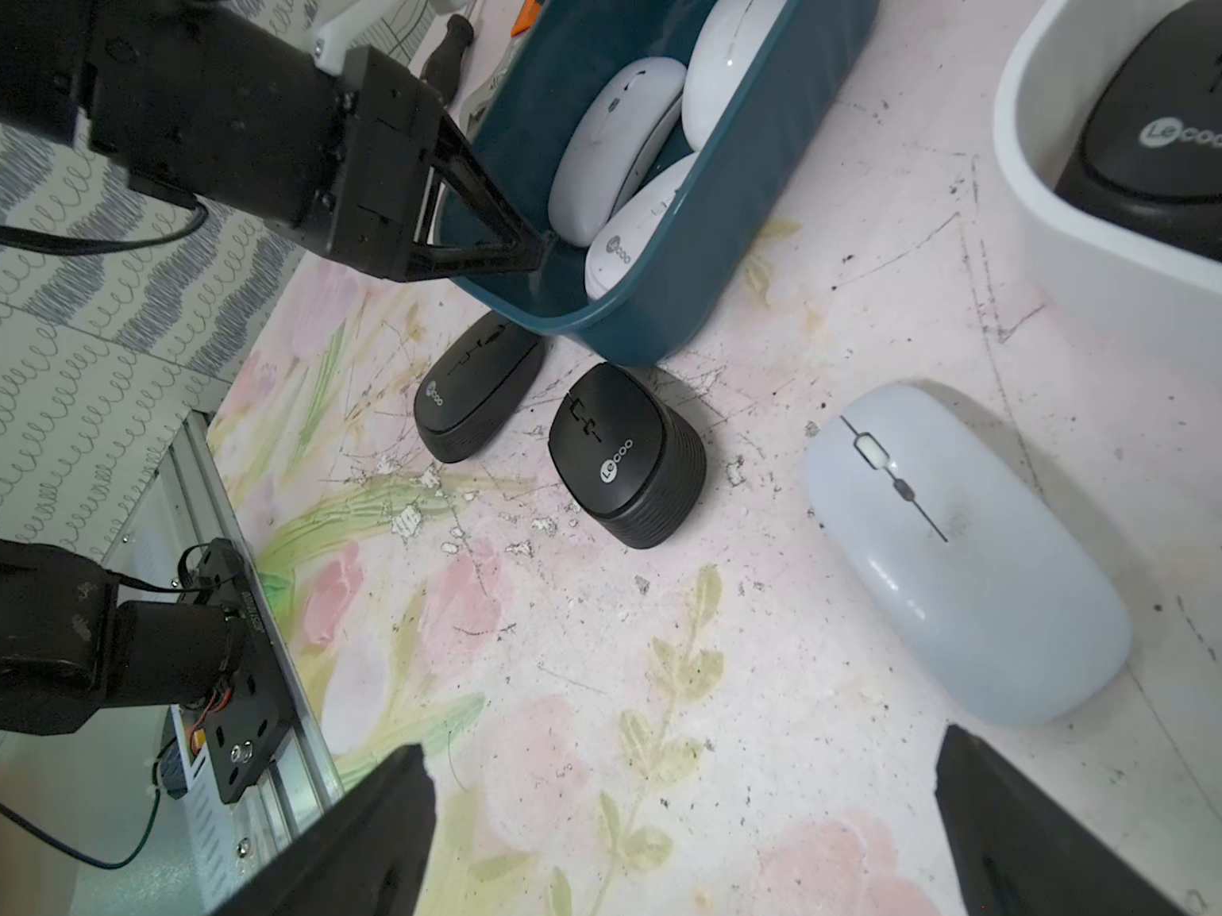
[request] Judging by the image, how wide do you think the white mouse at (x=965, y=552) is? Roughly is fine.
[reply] 0.06m
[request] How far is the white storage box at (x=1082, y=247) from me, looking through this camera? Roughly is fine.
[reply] 0.13m
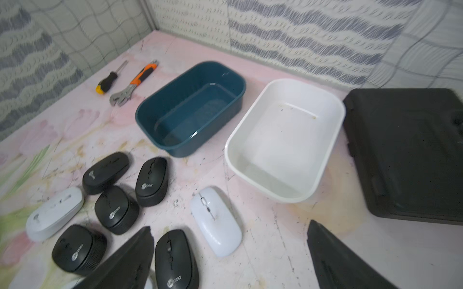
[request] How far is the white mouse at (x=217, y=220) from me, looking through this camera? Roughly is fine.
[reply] 0.27m
